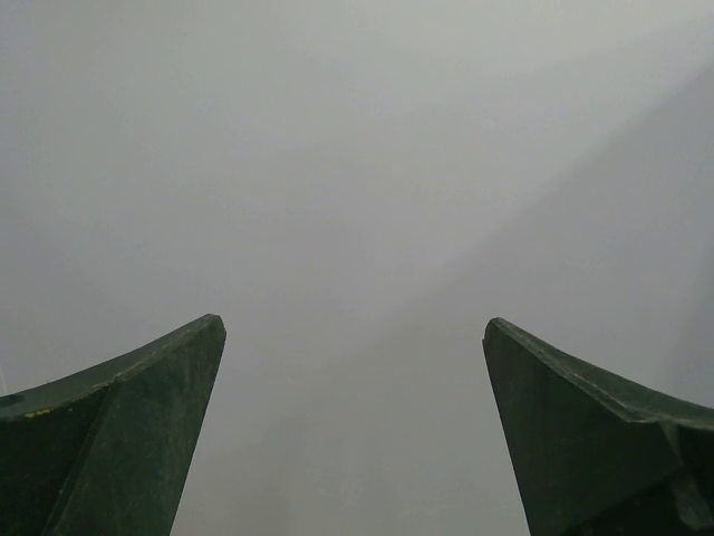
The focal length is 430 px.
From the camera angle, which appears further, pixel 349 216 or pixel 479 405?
pixel 479 405

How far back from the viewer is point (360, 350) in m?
0.435

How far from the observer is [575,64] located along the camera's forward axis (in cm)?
52.1

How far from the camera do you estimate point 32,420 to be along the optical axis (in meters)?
0.065

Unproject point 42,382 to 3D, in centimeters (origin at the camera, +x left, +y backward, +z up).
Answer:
(26.7, -36.1, -9.1)

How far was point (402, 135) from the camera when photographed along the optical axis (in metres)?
0.462

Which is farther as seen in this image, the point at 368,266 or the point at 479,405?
the point at 479,405

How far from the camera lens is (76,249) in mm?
375

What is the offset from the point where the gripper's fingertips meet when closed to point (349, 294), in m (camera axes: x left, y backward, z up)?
(0.006, -0.285, -0.001)

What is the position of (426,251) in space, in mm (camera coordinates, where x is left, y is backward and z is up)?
(-71, -460, 24)

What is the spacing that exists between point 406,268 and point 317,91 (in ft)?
0.669

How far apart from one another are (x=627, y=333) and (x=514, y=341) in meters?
0.494

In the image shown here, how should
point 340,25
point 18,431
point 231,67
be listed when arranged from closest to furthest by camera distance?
point 18,431
point 231,67
point 340,25

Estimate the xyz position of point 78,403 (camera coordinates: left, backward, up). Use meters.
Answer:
(0.049, -0.075, -0.023)

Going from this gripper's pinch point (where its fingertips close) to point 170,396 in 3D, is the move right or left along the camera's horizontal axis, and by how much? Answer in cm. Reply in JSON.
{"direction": "left", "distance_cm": 4.5}

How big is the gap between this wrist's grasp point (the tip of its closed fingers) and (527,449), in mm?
66

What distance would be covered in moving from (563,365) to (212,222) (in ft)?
1.195

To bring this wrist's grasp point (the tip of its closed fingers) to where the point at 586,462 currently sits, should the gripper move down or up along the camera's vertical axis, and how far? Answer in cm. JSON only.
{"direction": "down", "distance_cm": 1.9}

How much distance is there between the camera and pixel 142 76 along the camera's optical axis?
1.321 feet

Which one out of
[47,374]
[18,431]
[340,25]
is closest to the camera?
[18,431]

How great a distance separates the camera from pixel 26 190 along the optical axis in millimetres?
370

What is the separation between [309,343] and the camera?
1.382 ft

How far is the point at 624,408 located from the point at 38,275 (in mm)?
431

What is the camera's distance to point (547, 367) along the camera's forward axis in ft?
0.336

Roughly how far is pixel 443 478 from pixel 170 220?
380 mm

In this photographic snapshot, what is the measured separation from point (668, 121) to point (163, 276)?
630 mm
